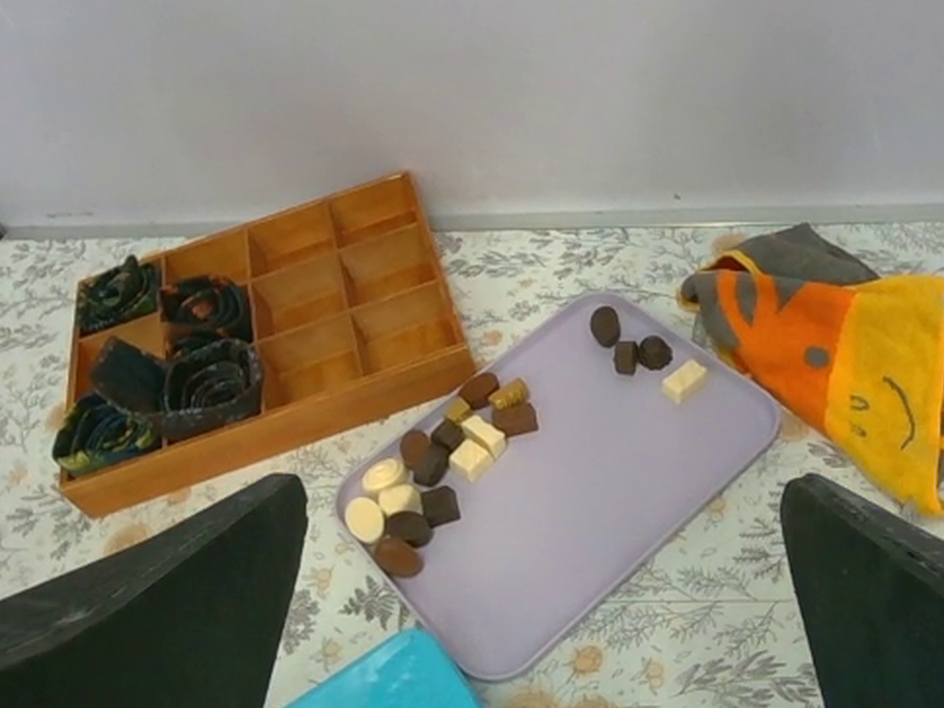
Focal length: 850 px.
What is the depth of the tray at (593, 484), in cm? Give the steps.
Actual size ≈ 30.6 cm
Edge pixels: (411, 608), (695, 346)
Size in pixels = sqrt((695 - 411)^2 + (608 - 346)^2) = 386 px
Distance from the camera = focal length * actual size / size in pixels = 850 * 30.6 / 386 = 67.4 cm
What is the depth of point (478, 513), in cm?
63.9
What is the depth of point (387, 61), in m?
0.745
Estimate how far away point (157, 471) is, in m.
0.679
